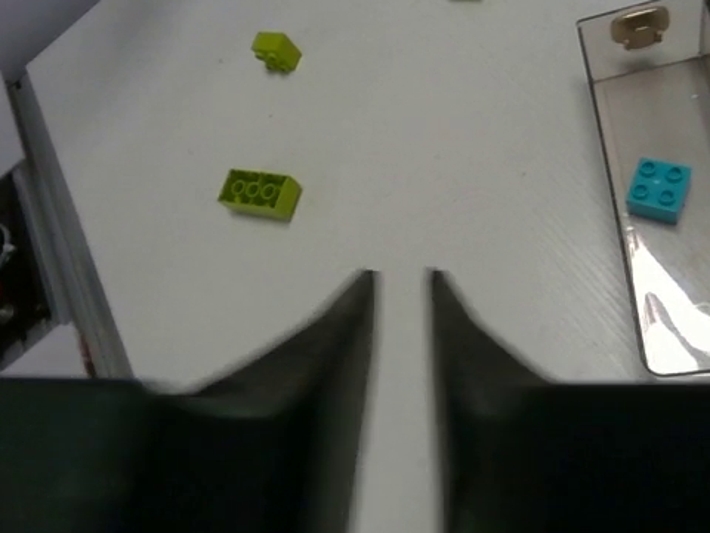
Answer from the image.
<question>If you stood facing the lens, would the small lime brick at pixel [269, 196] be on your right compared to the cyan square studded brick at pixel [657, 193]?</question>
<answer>yes</answer>
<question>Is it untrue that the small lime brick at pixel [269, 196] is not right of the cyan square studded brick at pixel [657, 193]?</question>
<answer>no</answer>
